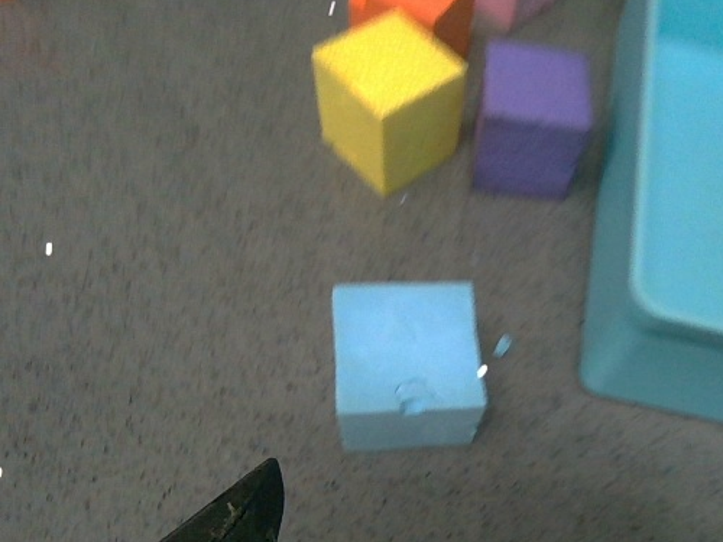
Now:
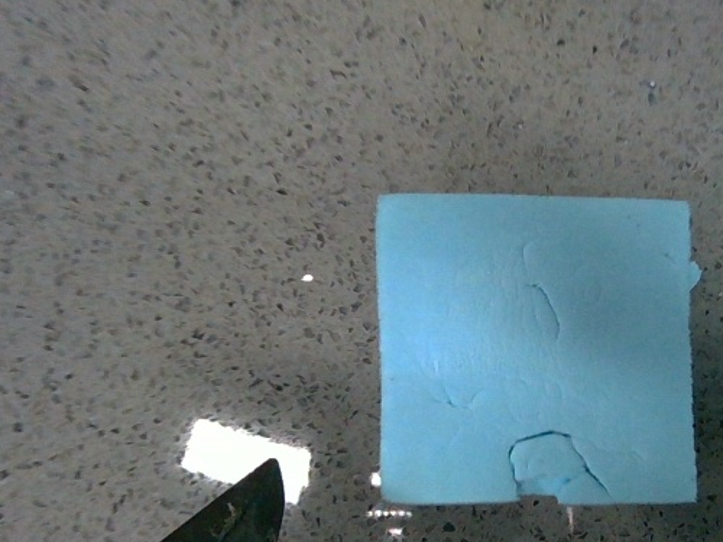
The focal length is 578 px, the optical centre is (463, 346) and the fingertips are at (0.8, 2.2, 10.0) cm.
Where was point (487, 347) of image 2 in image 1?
[384, 344]
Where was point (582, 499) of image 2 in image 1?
[431, 406]
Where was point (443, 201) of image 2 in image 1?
[362, 287]
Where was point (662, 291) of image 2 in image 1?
[462, 318]
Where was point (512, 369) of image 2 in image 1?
[396, 354]
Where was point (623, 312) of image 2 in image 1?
[444, 327]
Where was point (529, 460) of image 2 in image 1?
[406, 391]
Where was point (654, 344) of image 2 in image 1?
[459, 340]
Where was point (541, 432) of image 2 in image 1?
[411, 379]
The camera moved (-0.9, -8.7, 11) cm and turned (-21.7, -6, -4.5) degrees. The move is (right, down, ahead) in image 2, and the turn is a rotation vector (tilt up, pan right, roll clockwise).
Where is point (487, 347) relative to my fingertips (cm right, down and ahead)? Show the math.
Same point in image 1: (384, 344)
Lens distortion: small
With the camera's turn undone = (384, 344) rotated by (21.7, 6, 4.5) degrees = (451, 110)
Parallax in y = 110 - 347 = -237 px
Pixels from centre = 110 - 346 = -236 px
Depth = (focal length · move down - pixels from centre · move ahead) / parallax = (578 · (-8.7) - (-236) · 11) / (-237) = (-5028.6 - (-2596)) / (-237) = -2432.6 / (-237) = 10.3 cm
Right of the camera = (x - centre x) · depth / focal length = (487 - 463) · 10.3 / 578 = 0.4 cm
Down from the camera = (y - centre y) · depth / focal length = (347 - 346) · 10.3 / 578 = 0.0 cm
From the fingertips = (right, down, depth) - fingertips = (0.4, 0.0, 10.3) - (0.8, 2.2, 10.0) = (-0.4, -2.2, 0.3) cm
Between the fingers? maybe
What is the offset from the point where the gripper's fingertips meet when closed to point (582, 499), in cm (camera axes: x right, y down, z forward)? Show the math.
Same point in image 1: (431, 406)
Lens distortion: small
With the camera's turn undone = (431, 406) rotated by (21.7, 6, 4.5) degrees = (496, 182)
Parallax in y = 182 - 499 = -317 px
Pixels from centre = 182 - 346 = -164 px
Depth = (focal length · move down - pixels from centre · move ahead) / parallax = (578 · (-8.7) - (-164) · 11) / (-317) = (-5028.6 - (-1804)) / (-317) = -3224.6 / (-317) = 10.2 cm
Right of the camera = (x - centre x) · depth / focal length = (582 - 463) · 10.2 / 578 = 2.1 cm
Down from the camera = (y - centre y) · depth / focal length = (499 - 346) · 10.2 / 578 = 2.7 cm
From the fingertips = (right, down, depth) - fingertips = (2.1, 2.7, 10.2) - (0.8, 2.2, 10.0) = (1.3, 0.5, 0.2) cm
Between the fingers? yes
